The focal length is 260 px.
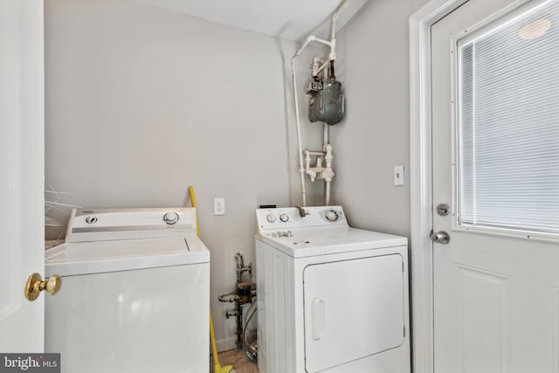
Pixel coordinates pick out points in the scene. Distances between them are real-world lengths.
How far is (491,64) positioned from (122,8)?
2.16 m

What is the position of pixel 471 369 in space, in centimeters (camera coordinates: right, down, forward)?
(89, 85, 122)

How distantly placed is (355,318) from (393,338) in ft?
0.97

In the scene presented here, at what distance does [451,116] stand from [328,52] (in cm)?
131

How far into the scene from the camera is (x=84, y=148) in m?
1.63

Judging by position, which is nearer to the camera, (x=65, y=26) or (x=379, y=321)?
(x=379, y=321)

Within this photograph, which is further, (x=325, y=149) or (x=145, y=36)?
(x=325, y=149)

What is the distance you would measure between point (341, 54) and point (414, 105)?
0.89 m

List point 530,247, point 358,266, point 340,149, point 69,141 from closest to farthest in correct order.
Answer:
point 530,247, point 358,266, point 69,141, point 340,149

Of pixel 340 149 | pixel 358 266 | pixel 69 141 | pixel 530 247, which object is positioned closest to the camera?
pixel 530 247

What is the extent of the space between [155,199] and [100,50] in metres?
1.01

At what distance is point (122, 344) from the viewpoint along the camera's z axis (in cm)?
102

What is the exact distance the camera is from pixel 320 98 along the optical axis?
1.96m

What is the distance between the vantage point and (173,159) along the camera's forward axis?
183 cm

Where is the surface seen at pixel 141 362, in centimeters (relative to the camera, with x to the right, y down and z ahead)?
(-54, 70, 104)

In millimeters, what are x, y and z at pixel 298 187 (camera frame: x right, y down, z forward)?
(157, 7, 2188)

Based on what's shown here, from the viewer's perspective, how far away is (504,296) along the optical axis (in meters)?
1.10

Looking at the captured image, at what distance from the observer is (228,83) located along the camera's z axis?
6.54 feet

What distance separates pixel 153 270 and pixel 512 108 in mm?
1624

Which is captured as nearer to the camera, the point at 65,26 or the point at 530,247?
the point at 530,247

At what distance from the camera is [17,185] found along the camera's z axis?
0.61 m

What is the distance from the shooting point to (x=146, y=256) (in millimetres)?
1067

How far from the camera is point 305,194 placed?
2166mm
